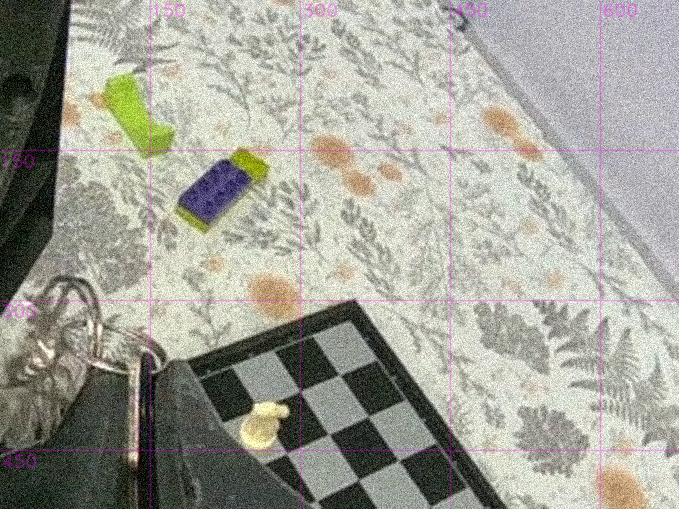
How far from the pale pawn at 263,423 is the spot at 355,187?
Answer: 0.282 m.
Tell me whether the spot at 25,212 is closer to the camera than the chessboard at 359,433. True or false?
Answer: True.
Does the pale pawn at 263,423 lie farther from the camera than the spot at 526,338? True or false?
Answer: False.
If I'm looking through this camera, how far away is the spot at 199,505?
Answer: 0.084 m.
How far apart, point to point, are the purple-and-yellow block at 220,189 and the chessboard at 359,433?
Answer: 0.225 m.
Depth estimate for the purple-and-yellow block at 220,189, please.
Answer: 0.716 m.
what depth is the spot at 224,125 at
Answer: 0.789 m.
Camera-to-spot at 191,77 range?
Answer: 0.812 m.
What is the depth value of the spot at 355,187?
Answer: 0.797 m.
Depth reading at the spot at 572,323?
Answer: 0.791 m.
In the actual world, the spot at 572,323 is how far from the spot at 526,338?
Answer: 0.052 m.
